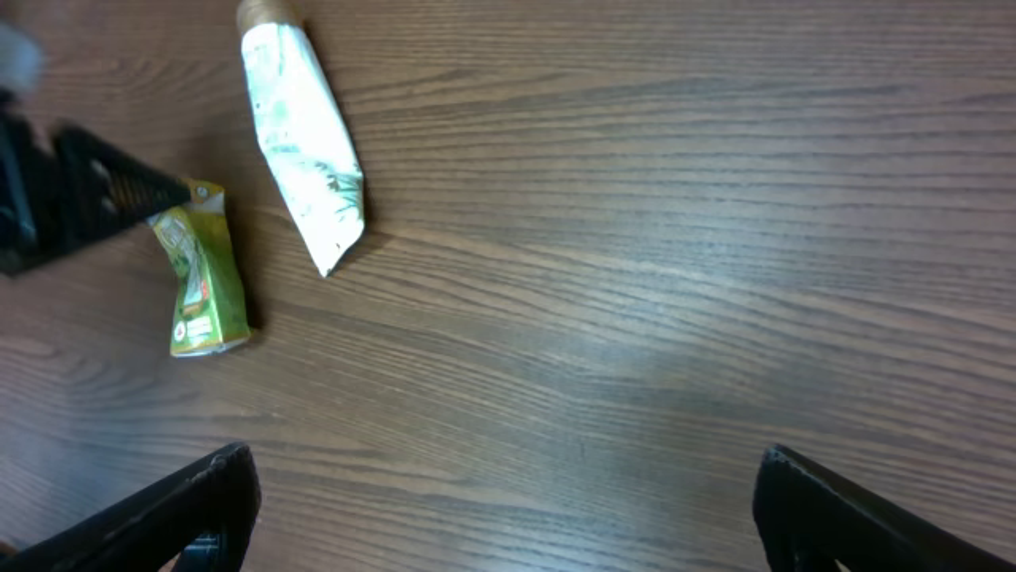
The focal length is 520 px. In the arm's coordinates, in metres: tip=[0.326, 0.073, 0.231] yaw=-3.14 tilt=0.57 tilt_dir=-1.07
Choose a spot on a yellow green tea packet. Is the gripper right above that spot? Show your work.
Yellow green tea packet: at (210, 316)
Spot straight below the gripper: (618, 365)
Offset right in the picture ≈ -0.292 m
Offset up in the picture ≈ 0.028 m
Picture right, in the arm's axes = (cos(yaw), sin(yaw)) = (cos(-3.14), sin(-3.14)) = (-1.000, -0.002)
Picture up, in the arm's axes = (-sin(yaw), cos(yaw)) = (0.002, -1.000)
Move = offset right × picture right + offset up × picture up = -0.292 × (-1.000, -0.002) + 0.028 × (0.002, -1.000) = (0.292, -0.027) m
New position = tip + move = (0.326, 0.073) + (0.292, -0.027) = (0.618, 0.046) m
Distance to move = √(0.292² + (-0.027)²) = 0.293 m
Lined up (within 0.02 m)? 0.293 ≥ 0.02, so no
